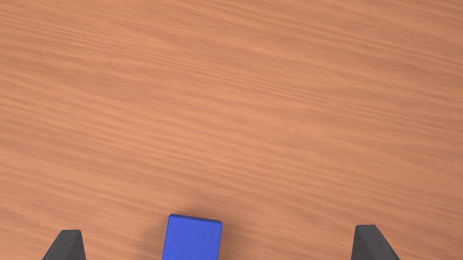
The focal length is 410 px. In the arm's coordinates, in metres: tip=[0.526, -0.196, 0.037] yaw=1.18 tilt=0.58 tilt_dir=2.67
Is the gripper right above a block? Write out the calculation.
Block: pixel (192, 246)
Going straight down, the gripper lands at: (208, 229)
Error right in the picture ≈ -0.009 m
Error up in the picture ≈ -0.009 m
Picture right, in the arm's axes = (cos(yaw), sin(yaw)) = (cos(1.18), sin(1.18)) = (0.381, 0.925)
Picture up, in the arm's axes = (-sin(yaw), cos(yaw)) = (-0.925, 0.381)
Move = error right × picture right + error up × picture up = -0.009 × (0.381, 0.925) + (-0.009) × (-0.925, 0.381) = (0.005, -0.012) m
New position = tip + move = (0.526, -0.196) + (0.005, -0.012) = (0.531, -0.208) m
Length of the move = √(0.005² + (-0.012)²) = 0.013 m
Lined up (within 0.02 m)? 0.013 < 0.02, so yes
